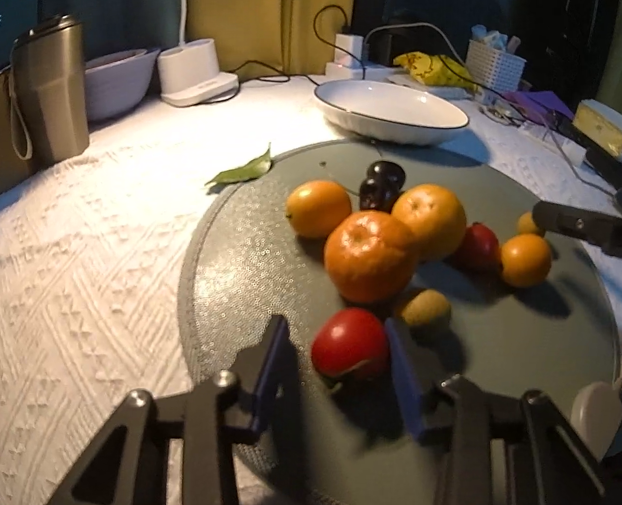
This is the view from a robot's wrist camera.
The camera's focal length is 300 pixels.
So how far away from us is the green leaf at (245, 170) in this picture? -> 22.0 cm
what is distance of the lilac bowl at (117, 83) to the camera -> 26.7 cm
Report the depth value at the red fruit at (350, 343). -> 10.1 cm
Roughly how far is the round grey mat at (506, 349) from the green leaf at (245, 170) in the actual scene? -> 21.4 cm
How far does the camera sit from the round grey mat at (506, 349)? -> 12.6 cm
